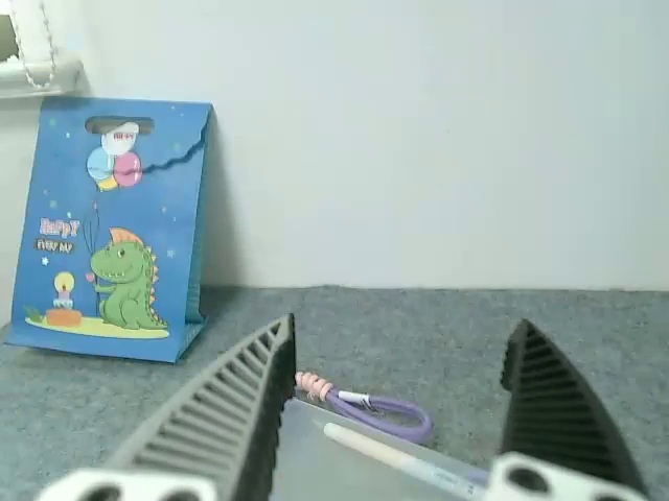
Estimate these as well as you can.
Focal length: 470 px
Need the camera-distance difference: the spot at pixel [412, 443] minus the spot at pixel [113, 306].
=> roughly -11.2 cm
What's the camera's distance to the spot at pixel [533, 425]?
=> roughly 8.6 cm
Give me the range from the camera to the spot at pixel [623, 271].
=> roughly 52.5 cm
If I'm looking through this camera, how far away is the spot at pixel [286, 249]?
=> roughly 56.0 cm
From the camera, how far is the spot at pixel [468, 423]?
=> roughly 37.9 cm
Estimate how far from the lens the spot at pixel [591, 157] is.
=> roughly 47.5 cm
